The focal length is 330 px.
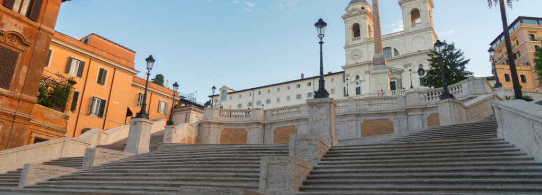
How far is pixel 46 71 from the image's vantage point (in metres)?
26.5

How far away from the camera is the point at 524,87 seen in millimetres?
58906

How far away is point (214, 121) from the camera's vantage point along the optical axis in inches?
931

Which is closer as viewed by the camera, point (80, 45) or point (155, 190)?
point (155, 190)

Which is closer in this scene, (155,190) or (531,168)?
(531,168)

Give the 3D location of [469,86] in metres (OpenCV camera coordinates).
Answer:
(12.12, -0.68, 20.17)

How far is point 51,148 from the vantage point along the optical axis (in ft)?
53.2

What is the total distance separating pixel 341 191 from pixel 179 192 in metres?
3.78

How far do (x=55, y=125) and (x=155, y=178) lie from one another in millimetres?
13386

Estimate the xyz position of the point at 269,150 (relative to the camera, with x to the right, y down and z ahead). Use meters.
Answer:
(-0.05, 1.81, 11.30)

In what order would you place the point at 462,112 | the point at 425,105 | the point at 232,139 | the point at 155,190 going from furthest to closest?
the point at 232,139 → the point at 425,105 → the point at 462,112 → the point at 155,190

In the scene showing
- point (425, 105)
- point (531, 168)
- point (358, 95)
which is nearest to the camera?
point (531, 168)

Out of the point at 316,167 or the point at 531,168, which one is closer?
the point at 531,168

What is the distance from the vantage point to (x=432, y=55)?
120 feet

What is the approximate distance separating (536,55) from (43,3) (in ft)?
147

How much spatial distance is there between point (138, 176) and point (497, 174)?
963 cm

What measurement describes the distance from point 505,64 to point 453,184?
265ft

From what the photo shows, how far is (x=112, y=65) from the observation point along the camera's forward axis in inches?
1270

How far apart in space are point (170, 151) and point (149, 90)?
1014 inches

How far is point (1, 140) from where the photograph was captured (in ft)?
52.3

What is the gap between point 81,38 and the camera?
34250mm

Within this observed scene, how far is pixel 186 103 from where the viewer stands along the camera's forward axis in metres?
45.7

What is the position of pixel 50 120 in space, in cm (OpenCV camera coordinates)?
(-1281, 135, 1917)
